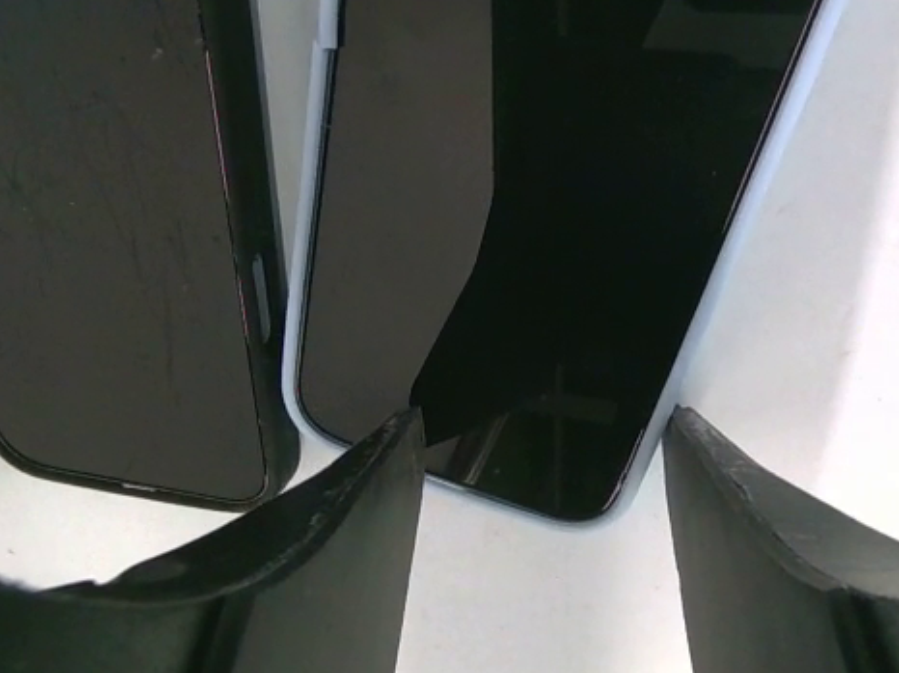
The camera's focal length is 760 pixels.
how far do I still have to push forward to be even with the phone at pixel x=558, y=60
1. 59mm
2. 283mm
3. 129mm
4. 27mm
4

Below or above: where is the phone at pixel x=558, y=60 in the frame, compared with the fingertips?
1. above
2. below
1

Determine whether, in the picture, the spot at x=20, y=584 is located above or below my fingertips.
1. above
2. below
2

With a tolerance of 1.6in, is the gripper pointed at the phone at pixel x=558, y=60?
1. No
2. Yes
1

